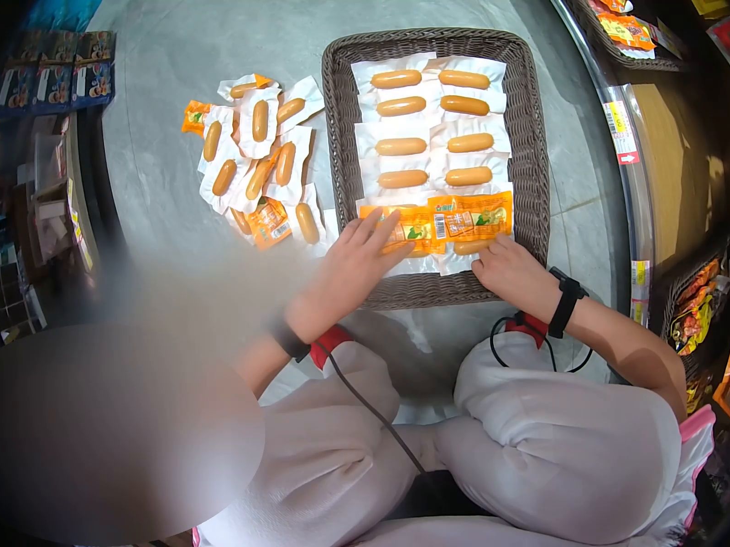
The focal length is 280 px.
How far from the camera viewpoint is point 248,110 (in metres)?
0.37

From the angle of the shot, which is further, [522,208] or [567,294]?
[522,208]

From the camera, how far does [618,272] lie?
1.305 ft

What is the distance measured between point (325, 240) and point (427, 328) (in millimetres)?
234

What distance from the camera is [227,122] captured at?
0.38m

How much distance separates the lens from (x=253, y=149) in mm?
390

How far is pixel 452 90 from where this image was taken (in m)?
0.33

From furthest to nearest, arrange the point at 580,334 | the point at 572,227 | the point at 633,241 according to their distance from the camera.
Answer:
1. the point at 572,227
2. the point at 633,241
3. the point at 580,334

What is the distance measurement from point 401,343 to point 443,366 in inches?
4.05

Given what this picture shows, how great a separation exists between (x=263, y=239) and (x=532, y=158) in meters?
0.43

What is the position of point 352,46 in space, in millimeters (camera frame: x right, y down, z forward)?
(-22, -305, 289)

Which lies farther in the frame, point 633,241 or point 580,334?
point 633,241

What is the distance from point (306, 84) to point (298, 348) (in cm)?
39.0

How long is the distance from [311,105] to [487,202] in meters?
0.30

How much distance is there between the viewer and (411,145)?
36.6cm

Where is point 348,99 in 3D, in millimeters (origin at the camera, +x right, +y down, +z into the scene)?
(-26, -243, 339)

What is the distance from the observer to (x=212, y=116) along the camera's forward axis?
1.241 feet

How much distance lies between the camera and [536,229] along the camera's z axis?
1.117 ft

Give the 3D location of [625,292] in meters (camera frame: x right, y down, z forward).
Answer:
(0.555, 0.050, 0.409)

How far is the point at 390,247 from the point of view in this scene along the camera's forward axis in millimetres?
398

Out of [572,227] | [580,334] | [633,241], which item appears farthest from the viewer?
[572,227]

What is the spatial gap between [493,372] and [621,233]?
0.39 meters

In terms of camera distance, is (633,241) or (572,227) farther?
(572,227)
